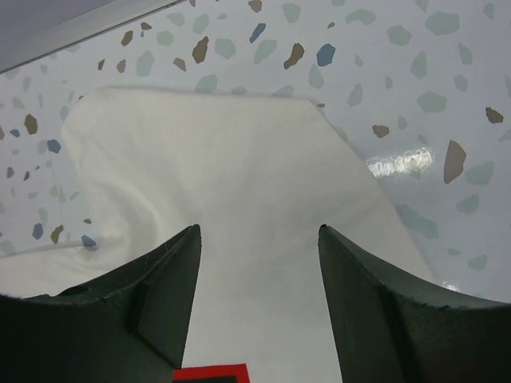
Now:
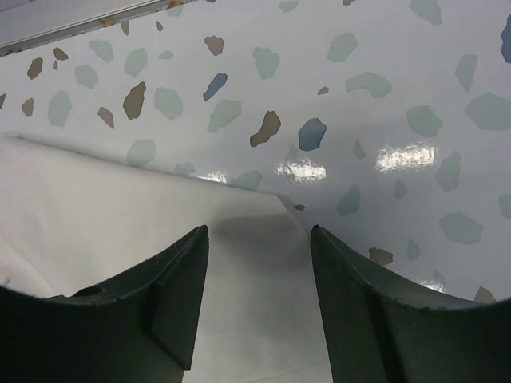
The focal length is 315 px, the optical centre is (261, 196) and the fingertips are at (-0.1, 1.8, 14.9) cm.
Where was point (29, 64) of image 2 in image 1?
[123, 36]
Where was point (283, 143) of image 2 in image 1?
[306, 63]
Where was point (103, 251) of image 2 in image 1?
[181, 158]
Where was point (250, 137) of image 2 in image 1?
[283, 63]
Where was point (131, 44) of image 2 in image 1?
[197, 12]
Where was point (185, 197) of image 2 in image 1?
[240, 110]
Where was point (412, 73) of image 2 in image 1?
[388, 6]
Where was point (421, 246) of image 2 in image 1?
[407, 119]
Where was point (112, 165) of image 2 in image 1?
[184, 96]
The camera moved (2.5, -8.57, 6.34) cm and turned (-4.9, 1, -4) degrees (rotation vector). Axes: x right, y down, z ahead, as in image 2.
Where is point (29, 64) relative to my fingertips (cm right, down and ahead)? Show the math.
In image 1: (123, 36)
Lens distortion: small
With the camera's turn undone = (123, 36) rotated by (4.9, -1, 4) degrees = (122, -11)
Disparity in x = 122 - 29 = 93 px
Pixels from centre = 122 - 261 = -139 px
Depth = (focal length * move right - pixels from centre * move ahead) / disparity = (315 * 2.5 - (-139) * 6.34) / 93 = (787.5 - (-881.26)) / 93 = 1668.76 / 93 = 17.9 cm
Right of the camera ~ -13.4 cm
Down from the camera ~ -7.7 cm
From the fingertips = (right, down, depth) - fingertips = (-13.4, -7.7, 17.9) - (-0.1, 1.8, 14.9) = (-13.3, -9.5, 3.0) cm
Between the fingers? no
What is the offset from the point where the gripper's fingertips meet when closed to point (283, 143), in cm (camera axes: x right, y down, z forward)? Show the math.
In image 1: (306, 63)
Lens distortion: small
With the camera's turn undone = (306, 63) rotated by (4.9, -1, 4) degrees = (313, 34)
Disparity in y = 34 - 143 = -109 px
Pixels from centre = 34 - 196 = -162 px
Depth = (focal length * move down - pixels from centre * move ahead) / disparity = (315 * (-8.57) - (-162) * 6.34) / (-109) = (-2699.55 - (-1027.08)) / (-109) = -1672.47 / (-109) = 15.3 cm
Right of the camera = (x - centre x) * depth / focal length = (283 - 261) * 15.3 / 315 = 1.1 cm
Down from the camera = (y - centre y) * depth / focal length = (143 - 196) * 15.3 / 315 = -2.6 cm
From the fingertips = (right, down, depth) - fingertips = (1.1, -2.6, 15.3) - (-0.1, 1.8, 14.9) = (1.2, -4.4, 0.4) cm
Between the fingers? no
